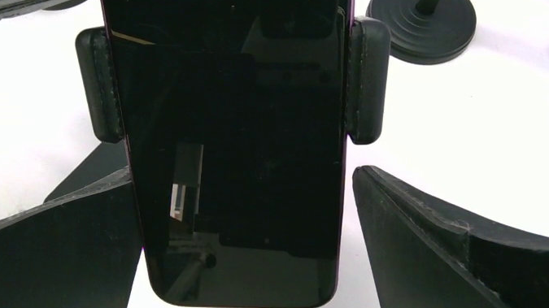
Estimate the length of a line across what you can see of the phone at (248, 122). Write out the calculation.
Actual size ≈ 6.6 cm
Edge pixels: (124, 122), (343, 122)
Size in pixels = 343 - 124 = 219 px
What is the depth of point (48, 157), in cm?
33.9
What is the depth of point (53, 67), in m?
0.382
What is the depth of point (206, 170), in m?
0.109
